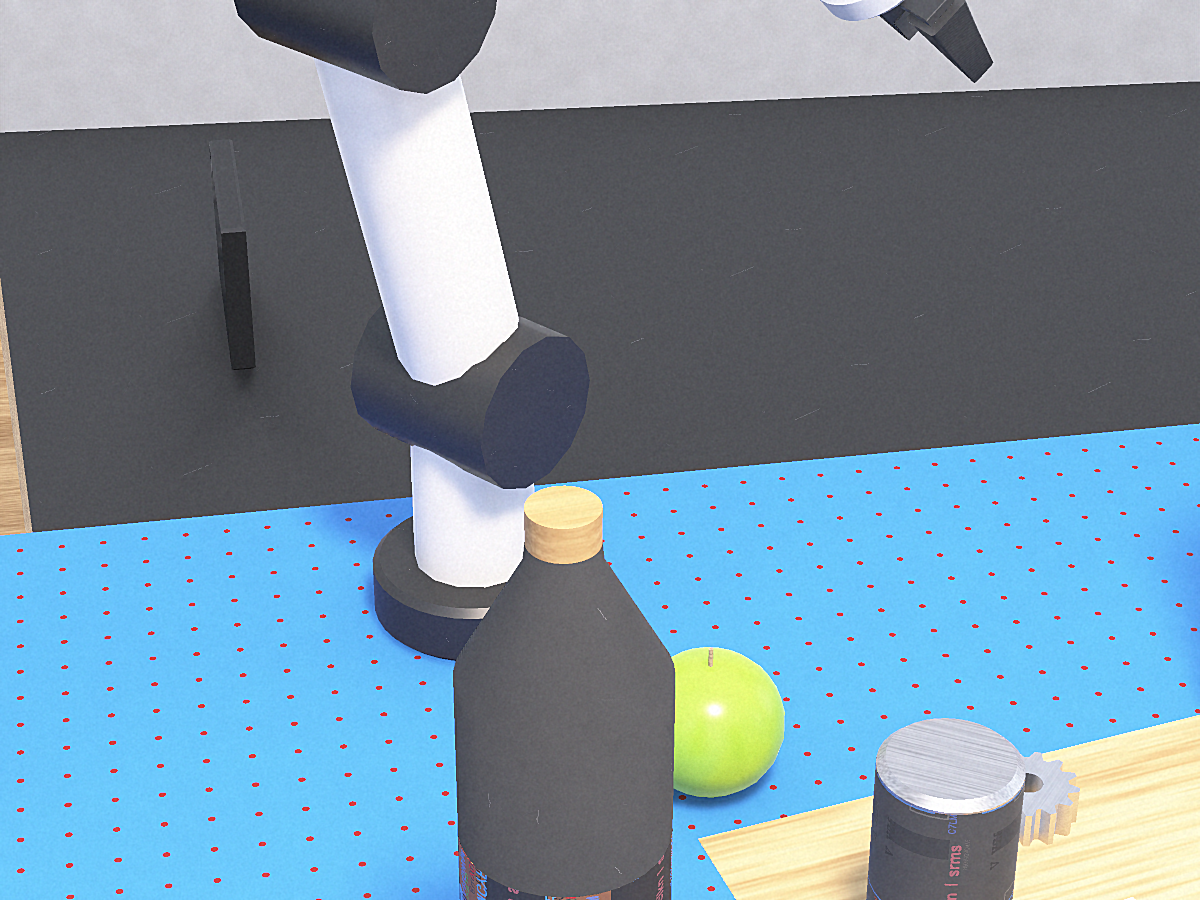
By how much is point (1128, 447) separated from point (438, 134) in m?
0.554

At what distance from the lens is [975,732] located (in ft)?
4.110

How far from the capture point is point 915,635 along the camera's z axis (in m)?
1.523

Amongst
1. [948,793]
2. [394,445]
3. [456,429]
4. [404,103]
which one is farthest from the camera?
[394,445]

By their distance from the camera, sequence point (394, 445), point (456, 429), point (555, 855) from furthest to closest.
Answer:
point (394, 445)
point (456, 429)
point (555, 855)

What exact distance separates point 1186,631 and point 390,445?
1.964 meters

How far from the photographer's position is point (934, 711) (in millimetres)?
1466

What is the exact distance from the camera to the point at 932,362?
357.5cm

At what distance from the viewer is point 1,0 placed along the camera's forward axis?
13.224ft

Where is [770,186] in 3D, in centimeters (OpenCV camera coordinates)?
(24.3, -37.6, 399.5)

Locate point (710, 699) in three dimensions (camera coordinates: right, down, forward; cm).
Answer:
(5.4, 12.2, 136.7)

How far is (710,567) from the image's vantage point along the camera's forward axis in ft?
5.178

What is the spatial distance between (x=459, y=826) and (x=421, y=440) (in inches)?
14.10

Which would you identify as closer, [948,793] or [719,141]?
[948,793]

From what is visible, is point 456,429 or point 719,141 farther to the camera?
point 719,141

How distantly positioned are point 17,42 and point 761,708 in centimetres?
293.7

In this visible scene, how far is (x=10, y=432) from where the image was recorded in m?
2.350

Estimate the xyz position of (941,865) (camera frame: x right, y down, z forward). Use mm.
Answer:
(150, 182, 1227)

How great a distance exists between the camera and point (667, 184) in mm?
4000

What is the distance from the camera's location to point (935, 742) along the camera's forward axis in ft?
4.090

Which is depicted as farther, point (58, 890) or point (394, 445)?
point (394, 445)

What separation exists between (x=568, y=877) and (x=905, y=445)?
2340mm

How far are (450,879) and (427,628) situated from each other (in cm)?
18.0
